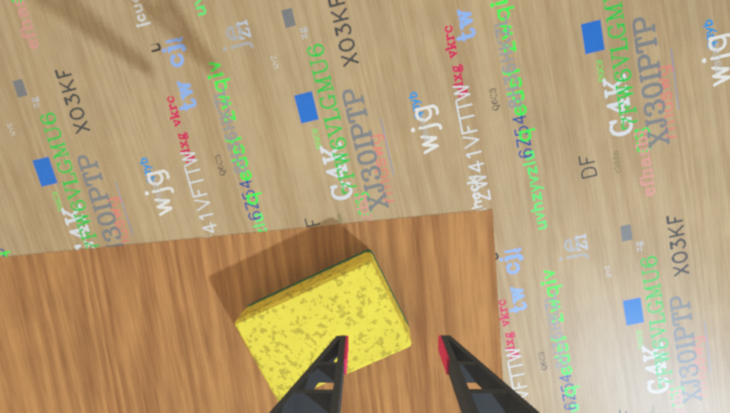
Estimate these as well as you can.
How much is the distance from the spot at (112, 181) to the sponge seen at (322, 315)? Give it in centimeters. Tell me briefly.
The distance of the spot at (112, 181) from the sponge seen at (322, 315) is about 17.2 cm.

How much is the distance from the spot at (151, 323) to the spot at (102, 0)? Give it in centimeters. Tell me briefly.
The distance of the spot at (151, 323) from the spot at (102, 0) is about 22.1 cm.

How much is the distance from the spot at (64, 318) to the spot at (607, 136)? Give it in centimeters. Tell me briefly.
The distance of the spot at (64, 318) from the spot at (607, 136) is about 39.9 cm.

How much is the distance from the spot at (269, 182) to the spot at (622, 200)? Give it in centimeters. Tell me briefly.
The distance of the spot at (269, 182) from the spot at (622, 200) is about 23.7 cm.

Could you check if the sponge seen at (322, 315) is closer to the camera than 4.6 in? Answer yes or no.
No

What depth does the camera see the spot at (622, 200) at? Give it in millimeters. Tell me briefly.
The range from the camera to the spot at (622, 200) is 298 mm.

